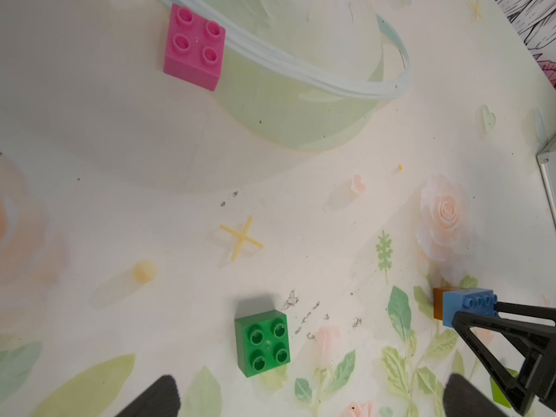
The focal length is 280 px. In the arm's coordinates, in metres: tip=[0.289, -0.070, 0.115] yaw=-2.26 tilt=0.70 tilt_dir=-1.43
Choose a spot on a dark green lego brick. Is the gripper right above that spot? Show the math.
Dark green lego brick: at (261, 330)
Spot straight below the gripper: (238, 321)
Gap right in the image ≈ 0.011 m
Gap up in the image ≈ -0.004 m
Image right, in the arm's axes = (cos(yaw), sin(yaw)) = (cos(-2.26), sin(-2.26)) = (-0.636, -0.772)
Image up, in the arm's axes = (-sin(yaw), cos(yaw)) = (0.772, -0.636)
Move = gap right × image right + gap up × image up = 0.011 × (-0.636, -0.772) + (-0.004) × (0.772, -0.636) = (-0.010, -0.006) m
New position = tip + move = (0.289, -0.070) + (-0.010, -0.006) = (0.279, -0.076) m
Length of the move = √((-0.010)² + (-0.006)²) = 0.012 m
Lined up (within 0.02 m)? 0.012 < 0.02, so yes
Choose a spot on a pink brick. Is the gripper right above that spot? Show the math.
Pink brick: at (195, 35)
Spot straight below the gripper: (238, 321)
Gap right in the image ≈ -0.029 m
Gap up in the image ≈ 0.166 m
Image right, in the arm's axes = (cos(yaw), sin(yaw)) = (cos(-2.26), sin(-2.26)) = (-0.636, -0.772)
Image up, in the arm's axes = (-sin(yaw), cos(yaw)) = (0.772, -0.636)
Move = gap right × image right + gap up × image up = -0.029 × (-0.636, -0.772) + 0.166 × (0.772, -0.636) = (0.147, -0.083) m
New position = tip + move = (0.289, -0.070) + (0.147, -0.083) = (0.436, -0.153) m
Length of the move = √(0.147² + (-0.083)²) = 0.169 m
Lined up (within 0.02 m)? 0.169 ≥ 0.02, so no
